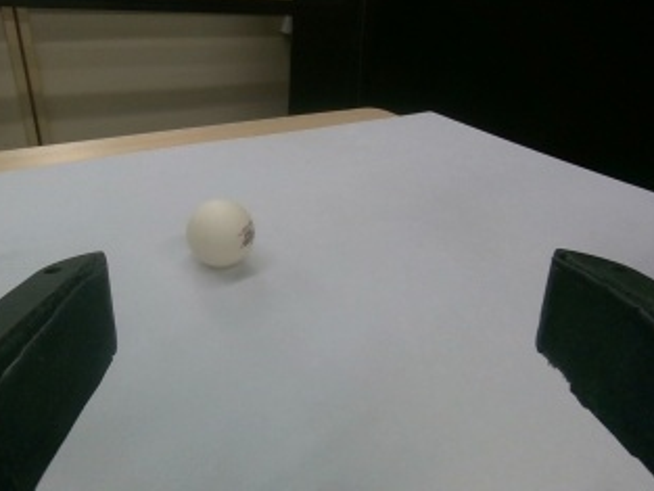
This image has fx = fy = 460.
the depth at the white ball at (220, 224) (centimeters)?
The depth is 25.3 cm.

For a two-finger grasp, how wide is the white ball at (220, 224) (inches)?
1.5 in, roughly.

